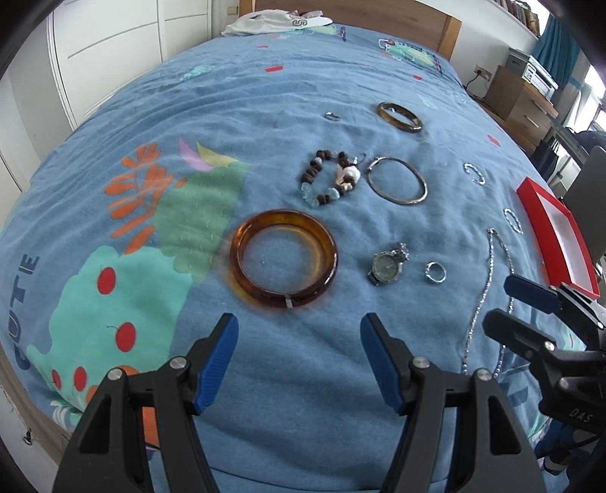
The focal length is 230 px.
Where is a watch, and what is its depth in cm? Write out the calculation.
Position in the image: (386, 269)
Edge pixels: (382, 252), (395, 280)
Apparent span = sqrt((395 - 382)^2 + (280 - 252)^2) = 31 px
True span: about 2.4 cm
Depth = focal length * true span / apparent span = 230 * 2.4 / 31 = 17.8 cm
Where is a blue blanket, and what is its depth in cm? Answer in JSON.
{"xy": [114, 247], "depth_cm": 15.7}
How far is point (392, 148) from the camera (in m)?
0.243
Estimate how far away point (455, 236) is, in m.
0.187
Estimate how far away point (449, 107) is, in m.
0.422
